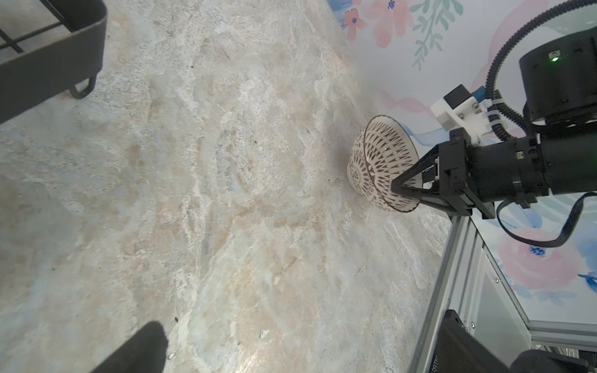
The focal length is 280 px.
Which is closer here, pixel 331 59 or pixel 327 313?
pixel 327 313

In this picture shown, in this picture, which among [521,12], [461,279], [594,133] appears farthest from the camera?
[461,279]

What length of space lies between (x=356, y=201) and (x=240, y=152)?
0.541ft

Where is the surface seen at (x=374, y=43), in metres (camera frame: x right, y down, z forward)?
(0.139, -0.244, 0.499)

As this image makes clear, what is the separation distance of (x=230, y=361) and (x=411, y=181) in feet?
0.893

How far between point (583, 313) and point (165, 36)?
2.649 ft

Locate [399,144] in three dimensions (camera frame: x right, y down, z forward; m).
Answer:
(0.138, -0.054, 0.377)

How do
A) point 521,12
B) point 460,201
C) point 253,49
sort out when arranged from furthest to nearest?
point 521,12 → point 253,49 → point 460,201

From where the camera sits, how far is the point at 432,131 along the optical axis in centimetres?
52.0

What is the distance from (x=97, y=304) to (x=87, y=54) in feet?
0.473

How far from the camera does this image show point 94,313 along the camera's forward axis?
181mm

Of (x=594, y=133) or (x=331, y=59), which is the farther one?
(x=331, y=59)

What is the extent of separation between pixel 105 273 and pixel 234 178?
0.386 ft

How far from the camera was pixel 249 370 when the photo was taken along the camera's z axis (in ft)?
0.760

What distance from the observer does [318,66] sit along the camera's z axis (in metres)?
0.382

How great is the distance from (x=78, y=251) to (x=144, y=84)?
129mm

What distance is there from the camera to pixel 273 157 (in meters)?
0.297

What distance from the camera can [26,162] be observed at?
17.7cm

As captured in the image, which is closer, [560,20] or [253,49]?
[253,49]

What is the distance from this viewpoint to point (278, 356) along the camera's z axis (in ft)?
0.817

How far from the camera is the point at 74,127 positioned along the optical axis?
0.645 ft

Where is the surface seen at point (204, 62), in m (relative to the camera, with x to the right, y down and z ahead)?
(-0.092, -0.114, 0.272)

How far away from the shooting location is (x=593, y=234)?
45.8 centimetres
